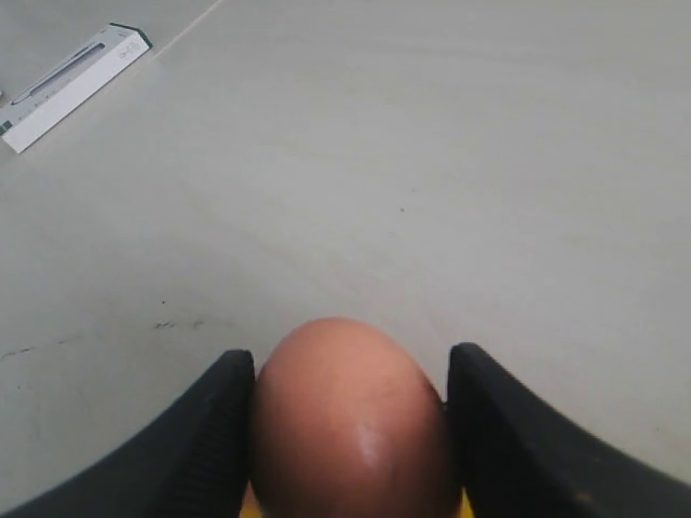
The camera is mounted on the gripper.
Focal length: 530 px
Measure how much further back pixel column 57, row 128 is relative to pixel column 484, row 353.
The difference in camera distance, pixel column 57, row 128 minus pixel column 484, row 353, is 19.7 inches.

Distance from pixel column 484, row 353 to pixel column 154, row 433?
Going straight from pixel column 154, row 433 to pixel column 484, row 353 covers 2.6 inches.

Could you tell me how far apart pixel column 57, row 128 and pixel column 194, row 132 really are?
Between pixel column 57, row 128 and pixel column 194, row 132, the distance is 9.8 inches.

distance from camera to pixel column 613, row 419?
Looking through the camera, pixel column 613, row 419 is about 7.1 inches away.

Between pixel column 354, row 28 and pixel column 613, row 419, how far is it?
A string stretched from pixel column 613, row 419 to pixel column 354, row 28 would measure 14.8 inches.

